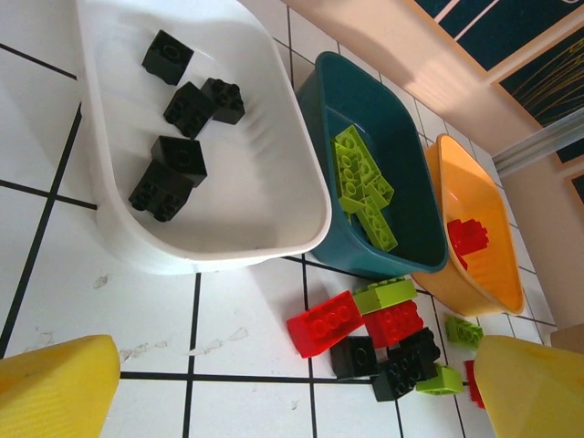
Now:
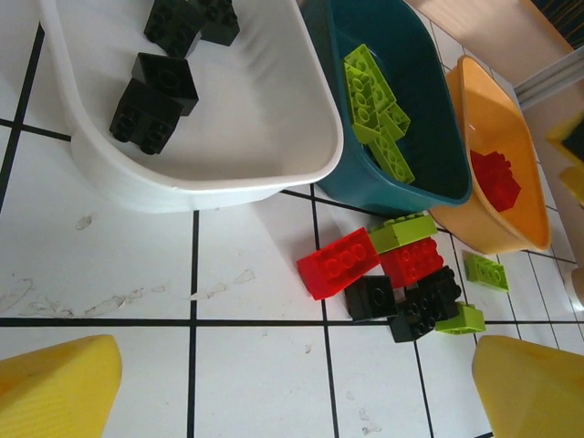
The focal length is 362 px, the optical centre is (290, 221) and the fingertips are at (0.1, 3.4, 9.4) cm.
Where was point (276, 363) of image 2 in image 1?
[264, 419]
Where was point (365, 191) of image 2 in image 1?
[350, 257]
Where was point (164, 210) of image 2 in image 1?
[171, 272]
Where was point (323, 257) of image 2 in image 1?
[311, 318]
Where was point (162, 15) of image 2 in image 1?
[181, 103]
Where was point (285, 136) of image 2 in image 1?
[281, 206]
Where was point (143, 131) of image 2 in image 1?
[158, 203]
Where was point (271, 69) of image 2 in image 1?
[271, 147]
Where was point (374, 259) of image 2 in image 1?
[358, 320]
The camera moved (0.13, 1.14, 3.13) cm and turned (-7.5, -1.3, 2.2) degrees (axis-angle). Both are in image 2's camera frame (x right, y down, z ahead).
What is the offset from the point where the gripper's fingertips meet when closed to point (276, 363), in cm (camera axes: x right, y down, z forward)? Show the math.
In image 1: (264, 419)
Lens distortion: small
Without the rotation = (264, 419) rotated by (7.5, 1.3, -2.2) degrees = (280, 362)
Shift in x = 280 - 276 = 4 px, too small to triangulate
Depth: about 22.9 cm
Right of the camera = (x - centre x) * depth / focal length = (276 - 290) * 22.9 / 362 = -0.9 cm
Down from the camera = (y - centre y) * depth / focal length = (363 - 221) * 22.9 / 362 = 9.0 cm
Offset = (right, down, depth) - fingertips = (-0.9, 9.0, 22.9) - (0.1, 3.4, 9.4) = (-1.0, 5.6, 13.5) cm
If I closed now, would that point be between the fingertips? no
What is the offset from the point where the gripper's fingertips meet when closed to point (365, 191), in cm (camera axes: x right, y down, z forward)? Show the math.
In image 1: (350, 257)
Lens distortion: small
Without the rotation = (350, 257) rotated by (7.5, 1.3, -2.2) degrees = (359, 207)
Shift in y = 207 - 191 = 16 px
Pixels from centre = 207 - 221 = -14 px
Depth = (focal length * move down - pixels from centre * move ahead) / shift = (362 * 1.14 - (-14) * 3.13) / 16 = (412.68 - (-43.82)) / 16 = 456.5 / 16 = 28.5 cm
Right of the camera = (x - centre x) * depth / focal length = (365 - 290) * 28.5 / 362 = 5.9 cm
Down from the camera = (y - centre y) * depth / focal length = (191 - 221) * 28.5 / 362 = -2.4 cm
Offset = (right, down, depth) - fingertips = (5.9, -2.4, 28.5) - (0.1, 3.4, 9.4) = (5.8, -5.8, 19.1) cm
If I closed now, would that point be between the fingertips? no
